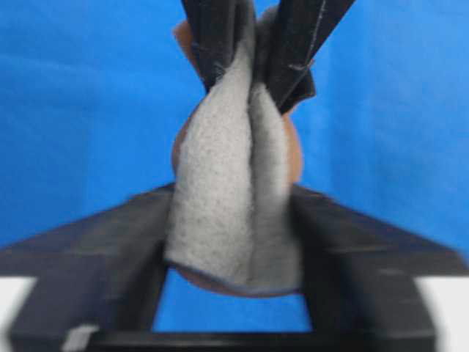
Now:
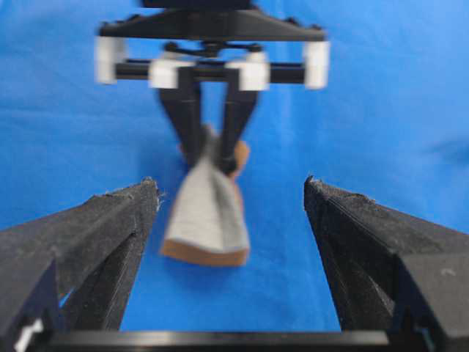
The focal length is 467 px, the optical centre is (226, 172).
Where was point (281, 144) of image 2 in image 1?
[323, 133]
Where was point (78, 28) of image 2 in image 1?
out of view
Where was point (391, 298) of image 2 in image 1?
on the gripper
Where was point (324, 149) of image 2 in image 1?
[379, 145]
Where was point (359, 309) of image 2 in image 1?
on the gripper
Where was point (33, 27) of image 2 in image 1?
out of view
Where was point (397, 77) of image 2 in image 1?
out of view
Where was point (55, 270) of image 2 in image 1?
on the gripper
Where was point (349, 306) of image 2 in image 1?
on the gripper
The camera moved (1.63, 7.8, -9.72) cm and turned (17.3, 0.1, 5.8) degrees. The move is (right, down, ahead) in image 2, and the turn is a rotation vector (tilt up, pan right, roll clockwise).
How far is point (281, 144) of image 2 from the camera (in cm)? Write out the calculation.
In image 1: (323, 133)
Lens distortion: small
Without the rotation = (323, 133) rotated by (-17.3, -0.1, -5.8) degrees = (327, 266)
Disparity in y = 266 - 144 = 122 px
Pixels from centre = 266 - 172 = 94 px
Depth = (focal length × move down - pixels from centre × move ahead) / disparity = (467 × 7.8 - 94 × (-9.72)) / 122 = (3642.6 - (-913.68)) / 122 = 4556.28 / 122 = 37.3 cm
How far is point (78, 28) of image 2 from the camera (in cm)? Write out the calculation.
In image 1: out of view, so can't triangulate
Depth ≈ 42.4 cm
